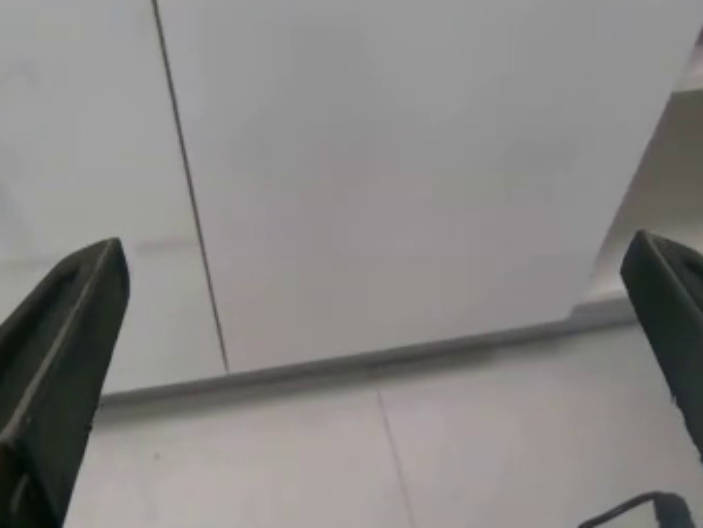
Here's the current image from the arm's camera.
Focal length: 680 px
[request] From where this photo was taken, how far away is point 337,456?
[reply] It's about 78.9 cm away.
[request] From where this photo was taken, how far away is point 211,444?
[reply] It's about 79.0 cm away.
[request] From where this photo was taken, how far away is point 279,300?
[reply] It's about 65.4 cm away.
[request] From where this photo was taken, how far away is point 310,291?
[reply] It's about 65.4 cm away.
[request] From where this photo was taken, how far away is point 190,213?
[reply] It's about 54.3 cm away.
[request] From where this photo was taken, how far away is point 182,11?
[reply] It's about 41.8 cm away.
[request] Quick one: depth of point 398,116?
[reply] Roughly 52.0 cm from the viewpoint.
